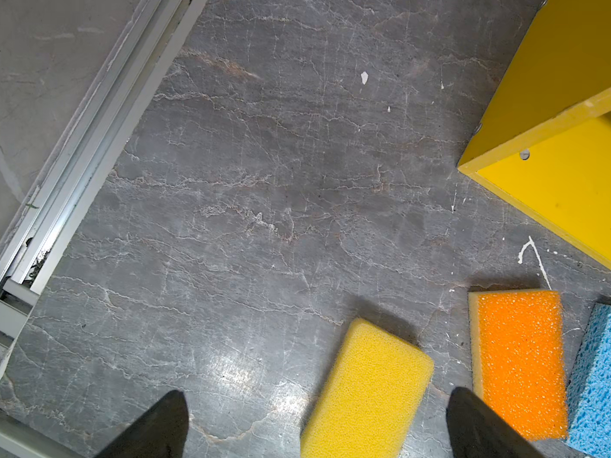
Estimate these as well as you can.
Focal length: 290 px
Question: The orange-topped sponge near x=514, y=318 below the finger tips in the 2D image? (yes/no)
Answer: No.

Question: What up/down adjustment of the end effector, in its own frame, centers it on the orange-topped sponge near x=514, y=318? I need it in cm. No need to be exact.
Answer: The gripper's vertical error to the orange-topped sponge near x=514, y=318, expressed in its own frame, is 7 cm down.

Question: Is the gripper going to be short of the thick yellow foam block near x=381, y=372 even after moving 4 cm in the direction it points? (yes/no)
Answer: Yes

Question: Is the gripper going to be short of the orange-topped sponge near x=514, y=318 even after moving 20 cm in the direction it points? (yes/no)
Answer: No

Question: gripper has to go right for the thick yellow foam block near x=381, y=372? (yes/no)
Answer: Yes

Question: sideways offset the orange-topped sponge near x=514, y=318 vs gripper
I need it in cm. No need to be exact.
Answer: 16 cm to the right, approximately.

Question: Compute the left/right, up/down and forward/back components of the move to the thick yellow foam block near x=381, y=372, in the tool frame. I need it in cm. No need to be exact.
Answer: Go 5 cm to the right, 10 cm down and 10 cm forward.

